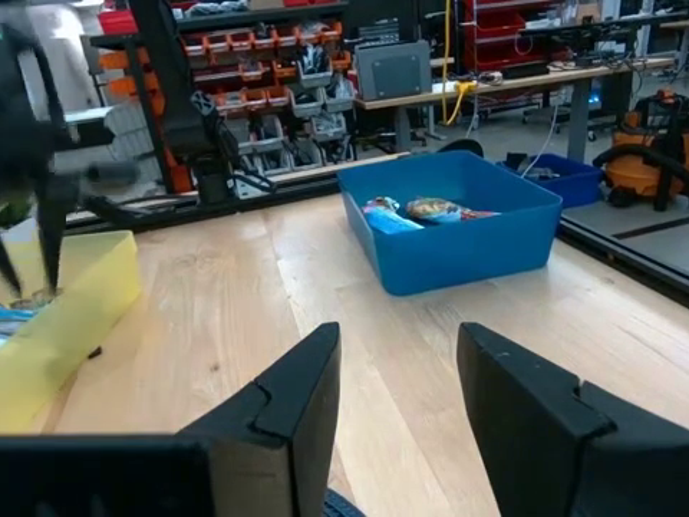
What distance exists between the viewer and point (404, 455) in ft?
0.923

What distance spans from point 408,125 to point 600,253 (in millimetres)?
2122

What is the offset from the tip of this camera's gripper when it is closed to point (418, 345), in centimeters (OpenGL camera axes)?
(4.7, -5.1, -27.0)

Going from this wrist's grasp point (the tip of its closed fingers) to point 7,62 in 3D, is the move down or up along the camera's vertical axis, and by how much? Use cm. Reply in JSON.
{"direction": "up", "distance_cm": 16.7}

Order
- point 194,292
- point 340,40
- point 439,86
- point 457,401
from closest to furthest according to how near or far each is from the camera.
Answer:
point 457,401 → point 194,292 → point 340,40 → point 439,86

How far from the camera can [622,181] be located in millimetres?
2483

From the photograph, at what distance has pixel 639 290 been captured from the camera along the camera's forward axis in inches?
15.73

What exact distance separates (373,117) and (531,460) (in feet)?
8.464

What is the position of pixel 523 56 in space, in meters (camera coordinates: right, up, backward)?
(1.347, 1.519, -3.478)

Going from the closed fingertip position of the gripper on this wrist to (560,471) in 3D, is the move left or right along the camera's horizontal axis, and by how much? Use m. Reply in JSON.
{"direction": "right", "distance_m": 0.017}

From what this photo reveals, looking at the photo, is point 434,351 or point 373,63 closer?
point 434,351

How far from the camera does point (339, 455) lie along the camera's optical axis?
28.8cm

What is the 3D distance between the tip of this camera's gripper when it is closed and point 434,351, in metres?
0.271

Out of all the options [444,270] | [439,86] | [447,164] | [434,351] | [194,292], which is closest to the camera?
[434,351]

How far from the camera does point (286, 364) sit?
81 mm

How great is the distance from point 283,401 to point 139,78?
259.4 cm

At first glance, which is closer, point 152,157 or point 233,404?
point 233,404

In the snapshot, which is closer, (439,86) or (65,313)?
(65,313)

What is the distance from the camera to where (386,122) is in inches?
102.95

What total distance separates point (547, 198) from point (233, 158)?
47.9cm

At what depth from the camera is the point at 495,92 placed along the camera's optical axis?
2341 mm

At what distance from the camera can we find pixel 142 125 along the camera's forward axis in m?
2.475

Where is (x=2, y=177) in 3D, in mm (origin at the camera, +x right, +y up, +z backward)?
(-245, 58, -337)

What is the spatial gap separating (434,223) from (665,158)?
2.306 metres

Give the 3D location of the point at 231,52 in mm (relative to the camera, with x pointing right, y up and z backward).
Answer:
(-468, 857, -1949)

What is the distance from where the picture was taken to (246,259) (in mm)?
578

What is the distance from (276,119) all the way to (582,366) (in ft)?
6.438
